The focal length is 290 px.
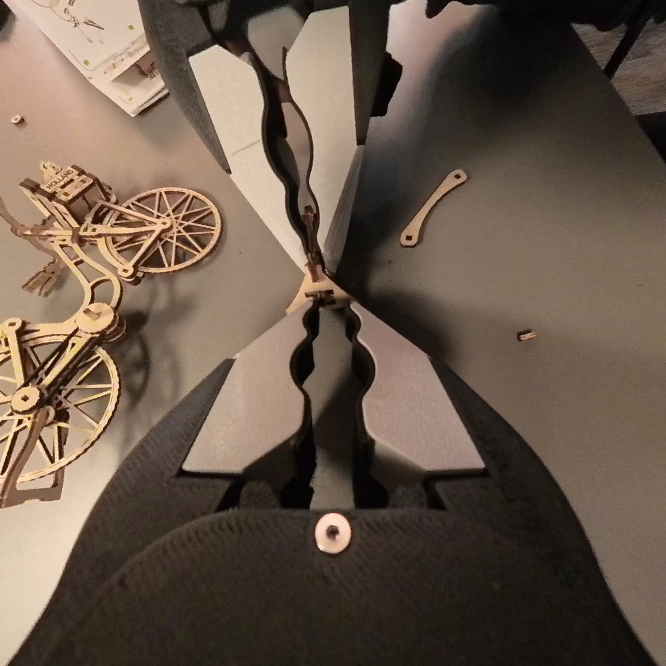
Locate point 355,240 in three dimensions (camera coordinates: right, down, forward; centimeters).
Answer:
(1.3, -5.3, 17.0)

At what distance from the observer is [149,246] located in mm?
174

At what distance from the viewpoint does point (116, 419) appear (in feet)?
0.530

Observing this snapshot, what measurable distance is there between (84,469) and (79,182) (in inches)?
6.24

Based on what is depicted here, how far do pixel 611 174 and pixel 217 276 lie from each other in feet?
0.734

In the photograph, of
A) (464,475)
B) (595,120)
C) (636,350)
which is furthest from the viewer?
(595,120)

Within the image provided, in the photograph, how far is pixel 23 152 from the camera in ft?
0.829

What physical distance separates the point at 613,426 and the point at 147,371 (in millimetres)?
225

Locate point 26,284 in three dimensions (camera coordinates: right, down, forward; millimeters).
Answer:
(-191, -30, 186)

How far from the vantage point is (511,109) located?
0.178 m

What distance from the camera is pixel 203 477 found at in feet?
0.208

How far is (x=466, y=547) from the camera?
48 millimetres

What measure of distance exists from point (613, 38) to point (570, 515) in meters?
1.733

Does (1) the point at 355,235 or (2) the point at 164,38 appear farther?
(1) the point at 355,235

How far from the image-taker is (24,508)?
15.5cm

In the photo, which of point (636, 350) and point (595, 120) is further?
point (595, 120)

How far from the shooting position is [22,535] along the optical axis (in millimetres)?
151
